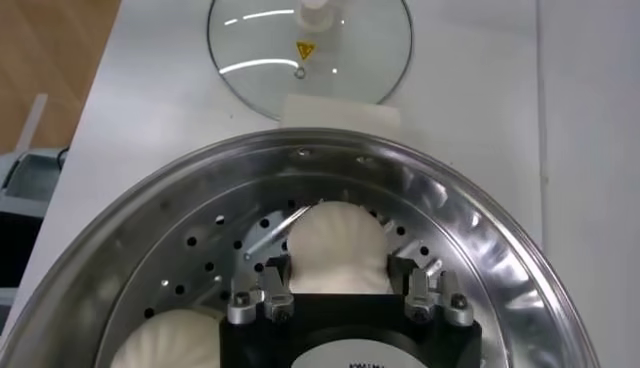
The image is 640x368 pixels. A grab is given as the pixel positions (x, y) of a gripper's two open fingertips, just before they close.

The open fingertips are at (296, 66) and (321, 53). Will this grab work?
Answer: Yes

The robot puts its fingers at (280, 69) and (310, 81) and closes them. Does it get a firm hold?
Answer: No

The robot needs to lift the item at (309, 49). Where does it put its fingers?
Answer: [[282, 55], [327, 55]]

